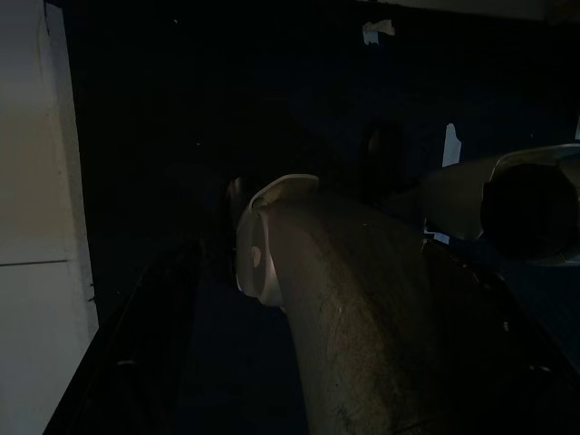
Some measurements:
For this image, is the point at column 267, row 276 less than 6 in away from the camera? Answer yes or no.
No
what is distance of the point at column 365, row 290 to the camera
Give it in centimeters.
11.6 cm
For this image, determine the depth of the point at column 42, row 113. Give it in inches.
18.3 in
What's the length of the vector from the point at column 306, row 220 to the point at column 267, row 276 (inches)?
4.2 in
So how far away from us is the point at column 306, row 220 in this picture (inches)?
6.8 in
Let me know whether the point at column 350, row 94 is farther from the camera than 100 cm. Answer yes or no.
No
